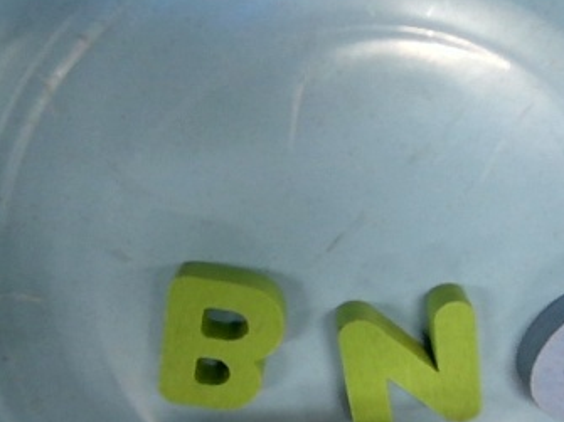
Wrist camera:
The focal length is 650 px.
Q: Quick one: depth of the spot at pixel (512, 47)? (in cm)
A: around 12.4 cm
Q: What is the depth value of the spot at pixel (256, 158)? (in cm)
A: around 13.2 cm
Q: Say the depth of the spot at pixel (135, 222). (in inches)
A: around 5.3 in
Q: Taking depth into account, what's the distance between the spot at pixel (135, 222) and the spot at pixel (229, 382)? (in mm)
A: around 39 mm
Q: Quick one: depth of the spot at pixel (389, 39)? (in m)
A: around 0.125 m
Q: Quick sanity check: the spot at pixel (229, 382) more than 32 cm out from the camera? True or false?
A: false
